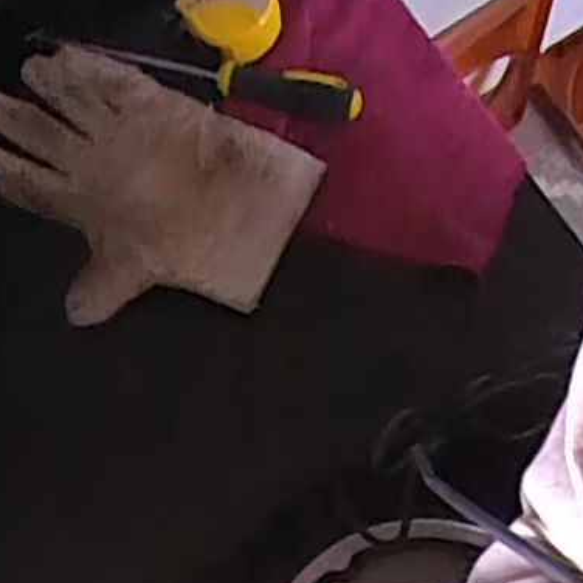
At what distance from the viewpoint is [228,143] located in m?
0.703

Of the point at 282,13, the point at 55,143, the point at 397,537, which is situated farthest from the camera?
the point at 282,13

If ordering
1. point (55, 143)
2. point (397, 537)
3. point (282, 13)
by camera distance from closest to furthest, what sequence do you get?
point (397, 537) < point (55, 143) < point (282, 13)

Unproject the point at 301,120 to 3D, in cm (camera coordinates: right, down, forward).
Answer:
(0.7, -12.5, 71.7)

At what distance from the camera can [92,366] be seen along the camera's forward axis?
70.8 centimetres

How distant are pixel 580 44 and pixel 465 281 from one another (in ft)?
3.349

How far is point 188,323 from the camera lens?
68.5 cm

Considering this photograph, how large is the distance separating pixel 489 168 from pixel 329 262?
0.476ft

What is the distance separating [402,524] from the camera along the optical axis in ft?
2.043

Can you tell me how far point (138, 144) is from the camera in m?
0.698

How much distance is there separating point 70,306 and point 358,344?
213mm

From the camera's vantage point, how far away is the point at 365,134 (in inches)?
28.68

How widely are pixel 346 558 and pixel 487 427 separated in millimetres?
147

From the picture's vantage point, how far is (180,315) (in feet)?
2.233

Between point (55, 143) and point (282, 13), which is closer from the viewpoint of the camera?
point (55, 143)

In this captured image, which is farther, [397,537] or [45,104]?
[45,104]

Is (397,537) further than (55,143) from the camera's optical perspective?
No

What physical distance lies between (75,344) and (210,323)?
0.342 ft

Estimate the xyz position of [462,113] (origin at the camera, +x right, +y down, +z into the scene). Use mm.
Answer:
(128, -132, 733)

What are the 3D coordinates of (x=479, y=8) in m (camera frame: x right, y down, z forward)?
(0.241, -0.360, 1.270)

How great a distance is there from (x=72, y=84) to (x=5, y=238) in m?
0.120

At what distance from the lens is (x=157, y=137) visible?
0.706 metres

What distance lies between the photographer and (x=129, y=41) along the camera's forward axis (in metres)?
0.750
